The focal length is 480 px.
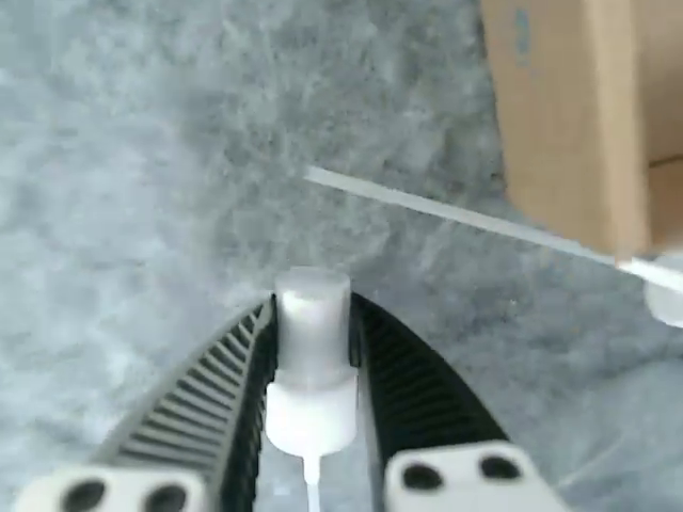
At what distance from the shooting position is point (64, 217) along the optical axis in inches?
4.86

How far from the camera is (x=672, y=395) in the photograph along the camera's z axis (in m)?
0.13

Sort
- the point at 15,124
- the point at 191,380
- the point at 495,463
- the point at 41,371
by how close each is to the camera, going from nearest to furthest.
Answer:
the point at 495,463, the point at 191,380, the point at 15,124, the point at 41,371

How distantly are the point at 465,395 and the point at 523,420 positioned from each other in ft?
0.20

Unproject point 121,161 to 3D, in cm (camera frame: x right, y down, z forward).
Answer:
(-5.4, -2.4, 11.9)

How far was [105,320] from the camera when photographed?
0.13m

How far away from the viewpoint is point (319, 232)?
0.12m

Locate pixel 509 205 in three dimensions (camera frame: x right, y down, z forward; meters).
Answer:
(0.042, -0.014, 0.119)

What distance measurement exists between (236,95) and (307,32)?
0.02 m

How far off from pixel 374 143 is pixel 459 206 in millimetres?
26

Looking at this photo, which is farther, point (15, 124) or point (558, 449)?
point (558, 449)

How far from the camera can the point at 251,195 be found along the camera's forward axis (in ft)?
0.39

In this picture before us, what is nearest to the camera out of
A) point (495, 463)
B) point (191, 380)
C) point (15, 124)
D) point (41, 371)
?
point (495, 463)

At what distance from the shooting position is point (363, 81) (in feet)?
0.36

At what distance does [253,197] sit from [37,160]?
0.176 feet

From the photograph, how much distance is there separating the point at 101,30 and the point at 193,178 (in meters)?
0.04

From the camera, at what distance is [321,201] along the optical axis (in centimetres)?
12.0

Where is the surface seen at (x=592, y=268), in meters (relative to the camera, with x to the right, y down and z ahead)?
(0.064, 0.002, 0.123)

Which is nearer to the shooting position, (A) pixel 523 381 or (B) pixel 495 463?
(B) pixel 495 463

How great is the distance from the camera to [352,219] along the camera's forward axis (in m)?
0.12

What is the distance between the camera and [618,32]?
0.07 metres
